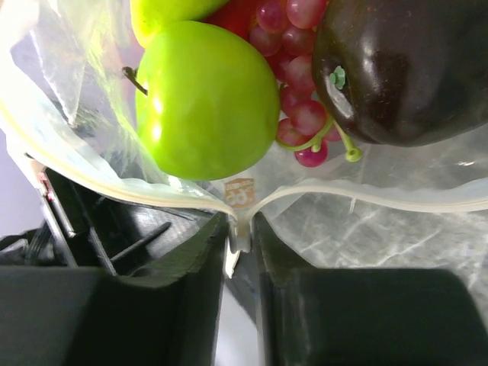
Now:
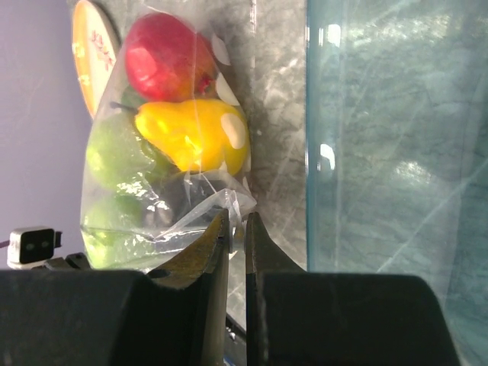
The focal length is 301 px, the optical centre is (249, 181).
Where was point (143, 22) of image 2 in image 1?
out of view
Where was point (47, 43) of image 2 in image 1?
out of view
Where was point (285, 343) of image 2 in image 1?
on the gripper
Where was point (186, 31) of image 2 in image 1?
out of view
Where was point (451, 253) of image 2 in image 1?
out of view
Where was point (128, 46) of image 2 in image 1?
out of view
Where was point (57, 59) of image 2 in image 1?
out of view
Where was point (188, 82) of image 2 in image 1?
out of view
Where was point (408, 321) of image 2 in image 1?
on the gripper
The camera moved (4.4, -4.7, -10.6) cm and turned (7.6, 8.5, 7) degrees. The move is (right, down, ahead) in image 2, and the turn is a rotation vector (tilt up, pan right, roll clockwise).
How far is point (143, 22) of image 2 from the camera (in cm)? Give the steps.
Match in image 1: out of view, so can't triangulate
Depth ~ 23.2 cm
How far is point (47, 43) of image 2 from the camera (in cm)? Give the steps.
Match in image 1: out of view, so can't triangulate
Depth ~ 56.5 cm
